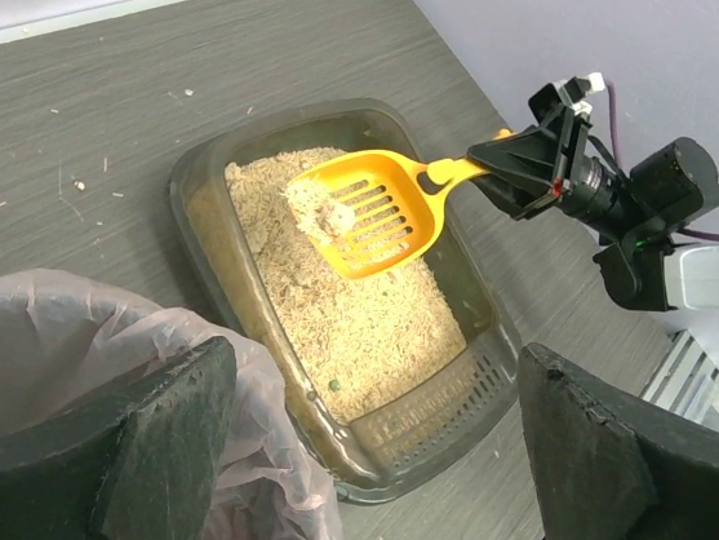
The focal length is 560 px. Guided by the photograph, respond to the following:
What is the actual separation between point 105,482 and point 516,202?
0.495 meters

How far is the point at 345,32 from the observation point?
0.725 meters

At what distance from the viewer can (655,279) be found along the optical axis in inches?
19.82

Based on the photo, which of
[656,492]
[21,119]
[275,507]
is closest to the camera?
[656,492]

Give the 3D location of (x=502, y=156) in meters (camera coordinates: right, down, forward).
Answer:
(0.129, -0.102, 0.498)

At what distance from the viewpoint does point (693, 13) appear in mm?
603

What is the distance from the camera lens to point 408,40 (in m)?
0.772

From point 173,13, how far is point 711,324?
2.642 feet

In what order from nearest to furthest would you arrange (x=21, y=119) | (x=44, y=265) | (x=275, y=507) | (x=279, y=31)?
(x=275, y=507) < (x=44, y=265) < (x=21, y=119) < (x=279, y=31)

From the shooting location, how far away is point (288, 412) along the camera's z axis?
44.2 cm

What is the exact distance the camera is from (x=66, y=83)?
21.22 inches

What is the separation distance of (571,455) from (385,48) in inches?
28.52

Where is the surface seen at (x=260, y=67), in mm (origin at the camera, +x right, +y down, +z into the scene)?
(-113, -230, 644)

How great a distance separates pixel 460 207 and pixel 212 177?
346 mm

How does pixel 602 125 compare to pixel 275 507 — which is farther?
pixel 602 125

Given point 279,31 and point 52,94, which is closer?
point 52,94

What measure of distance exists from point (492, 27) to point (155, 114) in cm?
47.9

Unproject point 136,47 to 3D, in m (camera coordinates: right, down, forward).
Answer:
(-0.230, -0.230, 0.585)

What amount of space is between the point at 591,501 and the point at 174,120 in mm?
564

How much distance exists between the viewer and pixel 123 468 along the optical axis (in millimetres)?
85

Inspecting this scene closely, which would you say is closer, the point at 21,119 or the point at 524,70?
the point at 21,119

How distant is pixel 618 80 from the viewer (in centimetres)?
69.1

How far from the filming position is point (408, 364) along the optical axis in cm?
55.8
